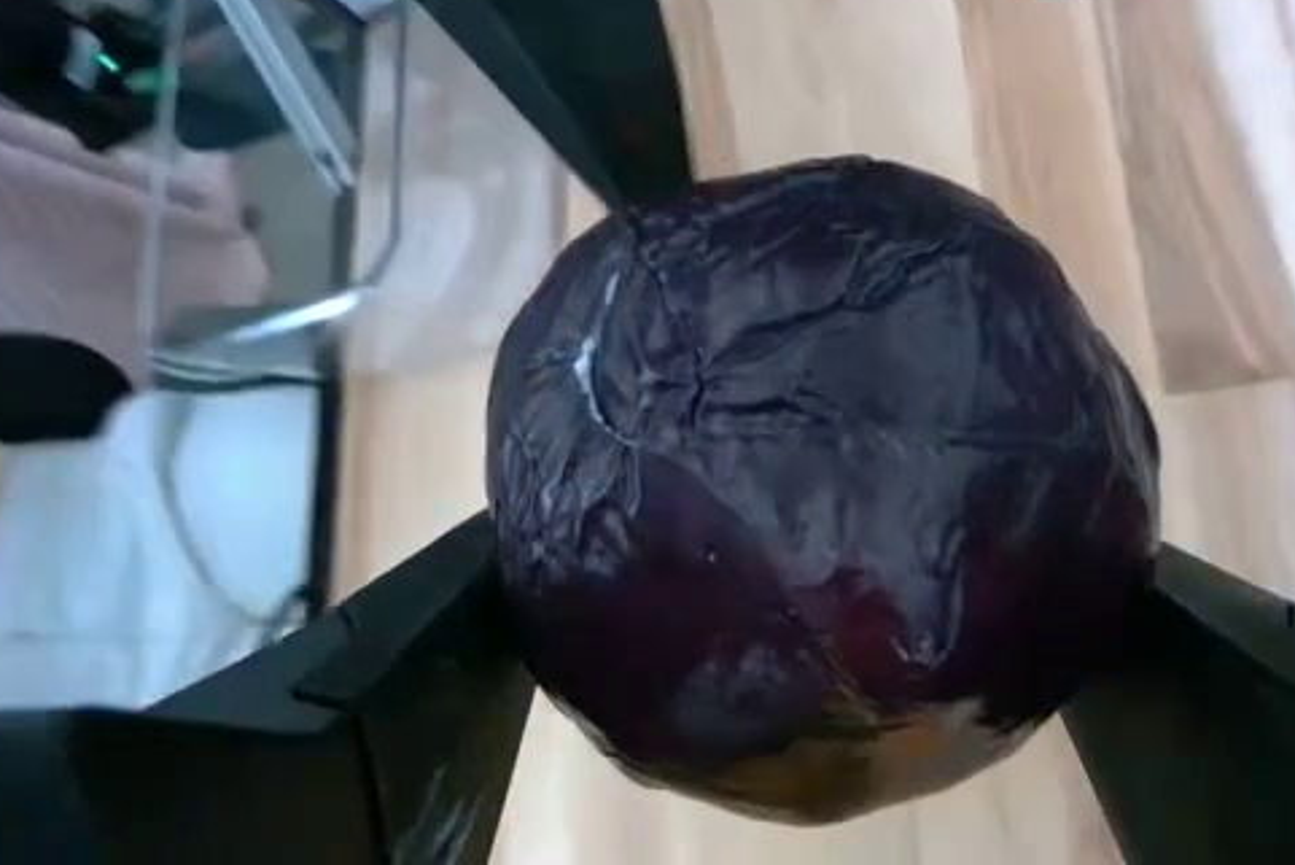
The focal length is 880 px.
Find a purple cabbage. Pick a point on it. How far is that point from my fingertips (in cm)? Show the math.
Where the fingertips would meet: at (787, 534), depth ≈ 10.9 cm
Purple cabbage: at (825, 478), depth ≈ 6.4 cm
Ahead = object depth − fingertip depth = 6.4 − 10.9 = -4.5 cm
Right of the fingertips ≈ -0.2 cm
Down from the fingertips ≈ -1.2 cm
Total distance = √(ahead² + right² + down²) = √((-4.5)² + (-0.2)² + (-1.2)²) = 4.7 cm
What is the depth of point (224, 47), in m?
0.447
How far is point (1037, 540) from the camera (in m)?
0.066
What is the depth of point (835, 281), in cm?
6.9
